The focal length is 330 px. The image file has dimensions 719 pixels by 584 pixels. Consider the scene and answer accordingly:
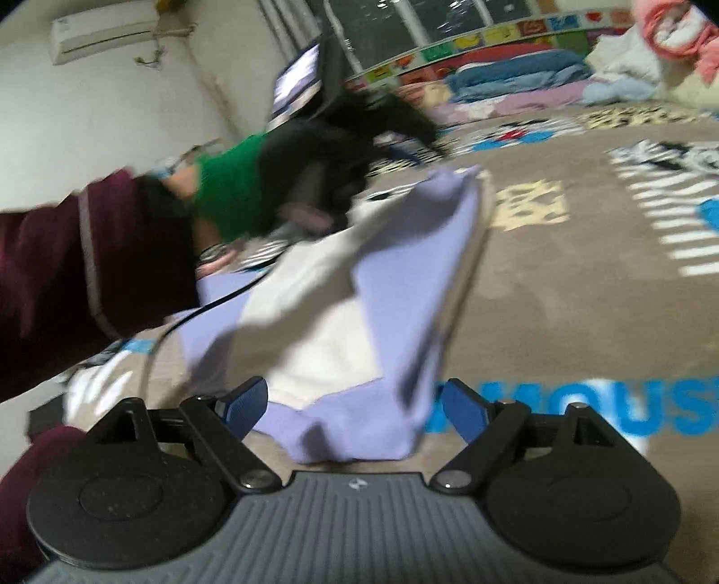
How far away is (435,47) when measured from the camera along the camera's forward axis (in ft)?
4.258

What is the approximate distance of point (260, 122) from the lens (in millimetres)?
2075

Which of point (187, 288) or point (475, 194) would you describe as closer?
point (187, 288)

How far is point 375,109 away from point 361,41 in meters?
1.778

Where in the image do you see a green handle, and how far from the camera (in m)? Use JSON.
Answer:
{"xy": [229, 192], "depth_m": 0.225}

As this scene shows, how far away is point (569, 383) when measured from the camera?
0.446 ft

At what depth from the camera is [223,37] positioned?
1690 millimetres

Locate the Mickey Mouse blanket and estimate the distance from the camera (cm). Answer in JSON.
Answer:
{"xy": [561, 292], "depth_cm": 18.9}

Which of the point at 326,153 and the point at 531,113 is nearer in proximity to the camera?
the point at 326,153

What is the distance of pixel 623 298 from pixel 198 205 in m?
0.293

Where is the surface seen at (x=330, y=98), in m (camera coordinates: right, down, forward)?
(-0.020, -0.161, 0.229)

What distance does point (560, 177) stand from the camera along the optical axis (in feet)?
1.109

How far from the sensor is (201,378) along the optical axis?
11.42 inches

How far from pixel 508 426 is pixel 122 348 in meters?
0.637

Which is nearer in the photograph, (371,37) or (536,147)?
(536,147)

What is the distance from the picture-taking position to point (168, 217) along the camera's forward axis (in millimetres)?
200

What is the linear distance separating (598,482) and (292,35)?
6.989ft

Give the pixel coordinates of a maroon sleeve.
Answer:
(67, 269)

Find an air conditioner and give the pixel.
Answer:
(104, 32)

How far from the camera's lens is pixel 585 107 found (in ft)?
2.235

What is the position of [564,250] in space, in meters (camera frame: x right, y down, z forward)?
(0.162, -0.041, 0.223)
